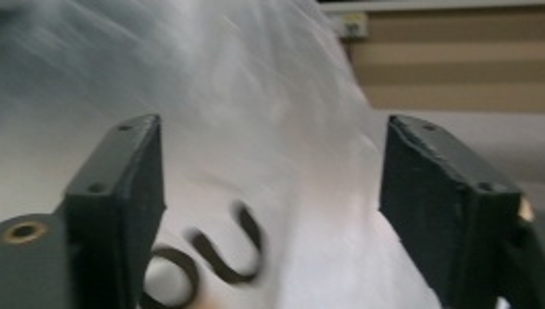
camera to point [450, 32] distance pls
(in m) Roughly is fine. 1.42 m, roughly.
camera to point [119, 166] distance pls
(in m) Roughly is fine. 0.08 m, roughly.
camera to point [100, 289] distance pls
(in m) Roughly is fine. 0.08 m, roughly.
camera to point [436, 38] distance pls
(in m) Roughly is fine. 1.44 m, roughly.
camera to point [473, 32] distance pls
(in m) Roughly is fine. 1.41 m, roughly.
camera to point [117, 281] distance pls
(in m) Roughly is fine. 0.08 m, roughly.
